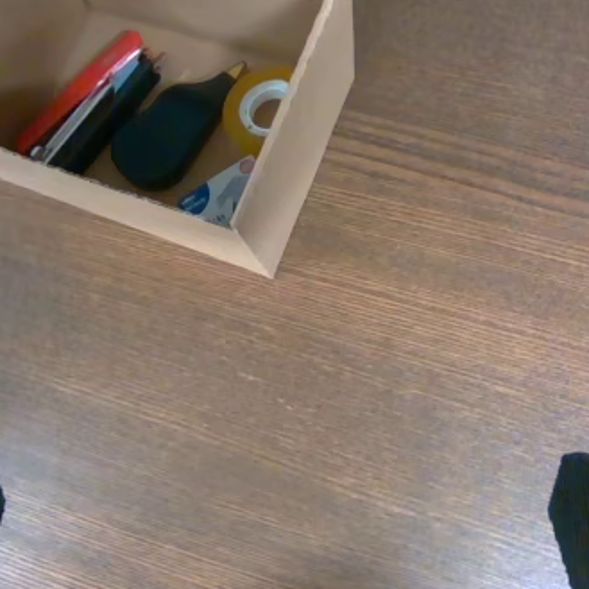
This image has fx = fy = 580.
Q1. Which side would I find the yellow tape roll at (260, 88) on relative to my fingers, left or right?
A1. Easy: left.

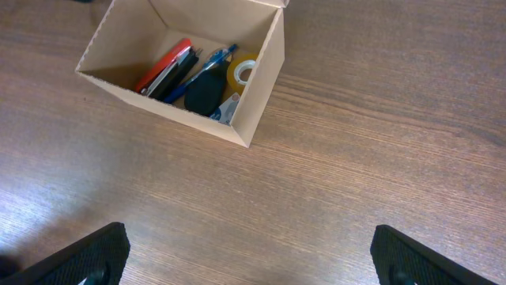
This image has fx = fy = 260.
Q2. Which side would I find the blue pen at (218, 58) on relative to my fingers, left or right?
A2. Easy: left.

